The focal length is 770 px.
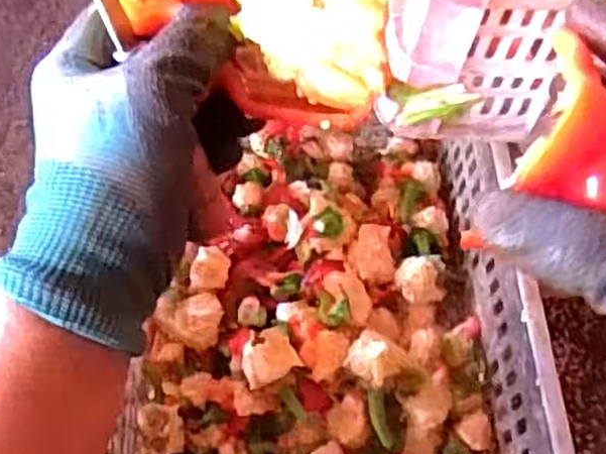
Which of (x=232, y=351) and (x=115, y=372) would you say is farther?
(x=232, y=351)

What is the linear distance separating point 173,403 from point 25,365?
0.448 meters

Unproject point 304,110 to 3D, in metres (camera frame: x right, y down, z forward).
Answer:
(0.000, -0.053, 0.345)

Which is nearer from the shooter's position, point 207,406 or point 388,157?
point 207,406

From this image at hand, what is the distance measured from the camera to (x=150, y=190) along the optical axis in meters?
0.291

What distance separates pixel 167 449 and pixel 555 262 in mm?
516

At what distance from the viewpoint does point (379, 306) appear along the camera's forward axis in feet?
2.432

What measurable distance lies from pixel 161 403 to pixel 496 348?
30.4 centimetres

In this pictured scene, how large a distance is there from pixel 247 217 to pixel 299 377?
0.582ft

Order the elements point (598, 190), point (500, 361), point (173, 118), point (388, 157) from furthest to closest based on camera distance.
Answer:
1. point (388, 157)
2. point (500, 361)
3. point (173, 118)
4. point (598, 190)

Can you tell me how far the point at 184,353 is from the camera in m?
0.739

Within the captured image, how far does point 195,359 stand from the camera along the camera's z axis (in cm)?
74.4

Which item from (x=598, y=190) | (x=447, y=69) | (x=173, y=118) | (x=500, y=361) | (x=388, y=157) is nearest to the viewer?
(x=598, y=190)

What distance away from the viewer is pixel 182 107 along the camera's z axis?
298mm

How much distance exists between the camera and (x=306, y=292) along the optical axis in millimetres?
741

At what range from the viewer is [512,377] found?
2.160ft

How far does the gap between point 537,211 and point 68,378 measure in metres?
0.177

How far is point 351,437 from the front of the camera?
26.76 inches

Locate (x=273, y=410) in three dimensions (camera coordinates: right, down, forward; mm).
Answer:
(-26, 161, 693)

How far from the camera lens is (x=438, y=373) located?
0.695 meters

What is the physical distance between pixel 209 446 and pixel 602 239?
522 millimetres

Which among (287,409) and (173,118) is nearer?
(173,118)

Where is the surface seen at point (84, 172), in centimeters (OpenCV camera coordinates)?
(-8.3, -2.1, 28.8)
